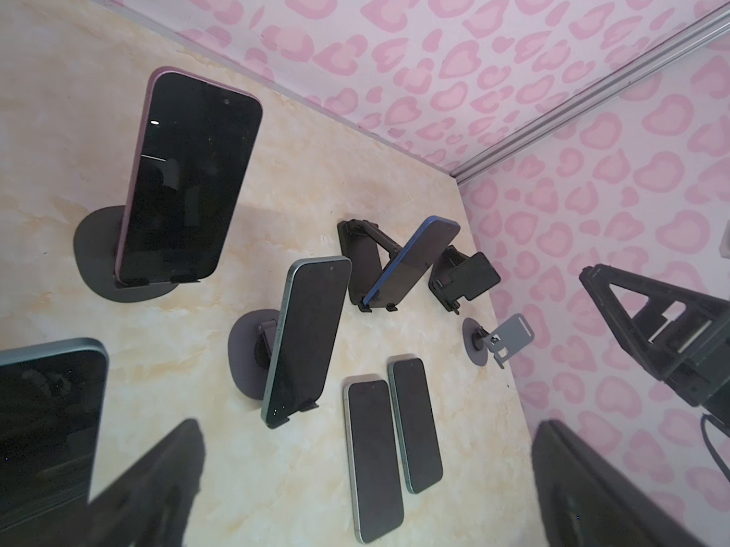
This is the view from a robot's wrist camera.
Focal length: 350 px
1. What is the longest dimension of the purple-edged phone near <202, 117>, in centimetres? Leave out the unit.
14.4
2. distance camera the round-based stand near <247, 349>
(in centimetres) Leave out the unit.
34.5
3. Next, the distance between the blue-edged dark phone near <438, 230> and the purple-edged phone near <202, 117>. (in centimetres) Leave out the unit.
27.7
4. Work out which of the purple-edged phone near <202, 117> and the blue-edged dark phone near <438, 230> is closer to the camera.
purple-edged phone
